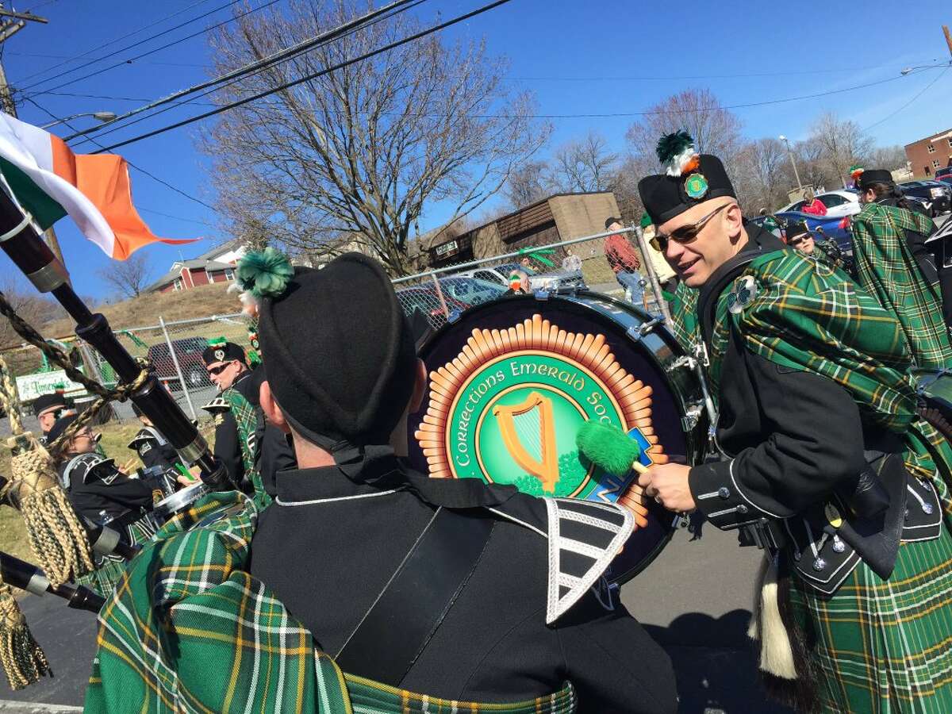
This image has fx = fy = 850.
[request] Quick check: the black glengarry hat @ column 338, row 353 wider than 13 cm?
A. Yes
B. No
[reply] A. Yes
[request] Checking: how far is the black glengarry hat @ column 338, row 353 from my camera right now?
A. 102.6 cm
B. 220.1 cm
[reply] A. 102.6 cm
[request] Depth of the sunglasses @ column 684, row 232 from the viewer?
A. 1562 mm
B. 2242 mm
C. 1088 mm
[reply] A. 1562 mm
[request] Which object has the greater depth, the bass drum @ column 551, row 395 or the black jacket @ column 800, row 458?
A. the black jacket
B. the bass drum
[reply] B. the bass drum
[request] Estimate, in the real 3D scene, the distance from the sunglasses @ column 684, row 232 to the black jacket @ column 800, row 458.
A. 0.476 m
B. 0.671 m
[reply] A. 0.476 m
